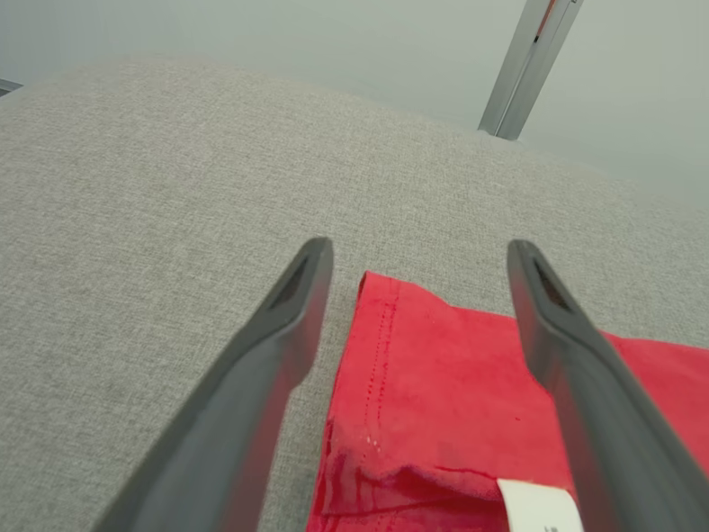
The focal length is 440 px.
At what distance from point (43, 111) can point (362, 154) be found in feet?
0.722

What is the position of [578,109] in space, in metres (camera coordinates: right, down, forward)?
(0.361, -0.253, 0.654)

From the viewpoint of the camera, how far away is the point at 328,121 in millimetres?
355

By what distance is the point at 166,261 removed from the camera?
8.83 inches

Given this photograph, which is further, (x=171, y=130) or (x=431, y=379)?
(x=171, y=130)

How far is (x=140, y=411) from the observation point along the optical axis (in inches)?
6.95

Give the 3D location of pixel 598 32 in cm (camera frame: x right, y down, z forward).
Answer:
(35.6, -34.1, 57.6)

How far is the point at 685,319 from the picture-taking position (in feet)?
0.828

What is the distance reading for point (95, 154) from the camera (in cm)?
27.7

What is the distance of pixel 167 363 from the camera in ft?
0.623

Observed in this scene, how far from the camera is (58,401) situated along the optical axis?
0.574 ft

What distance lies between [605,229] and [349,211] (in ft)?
0.642

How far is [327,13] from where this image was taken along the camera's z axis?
645 millimetres

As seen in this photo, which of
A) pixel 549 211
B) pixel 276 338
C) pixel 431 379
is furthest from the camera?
pixel 549 211

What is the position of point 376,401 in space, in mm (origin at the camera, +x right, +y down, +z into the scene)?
(9, 50, 167)

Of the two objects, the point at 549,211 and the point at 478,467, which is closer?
the point at 478,467

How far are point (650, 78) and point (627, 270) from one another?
20.06 inches

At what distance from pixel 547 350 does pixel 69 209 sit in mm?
249

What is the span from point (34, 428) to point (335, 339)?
11.3 cm

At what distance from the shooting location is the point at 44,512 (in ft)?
0.502

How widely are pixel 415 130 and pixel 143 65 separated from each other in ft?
0.798

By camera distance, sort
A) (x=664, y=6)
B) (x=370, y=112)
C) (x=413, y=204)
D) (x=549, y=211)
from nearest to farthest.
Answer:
(x=413, y=204) → (x=549, y=211) → (x=370, y=112) → (x=664, y=6)

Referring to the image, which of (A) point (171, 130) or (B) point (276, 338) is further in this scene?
(A) point (171, 130)
